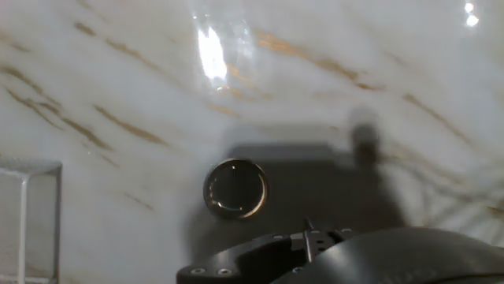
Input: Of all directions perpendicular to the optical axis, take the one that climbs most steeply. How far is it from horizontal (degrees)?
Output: 6
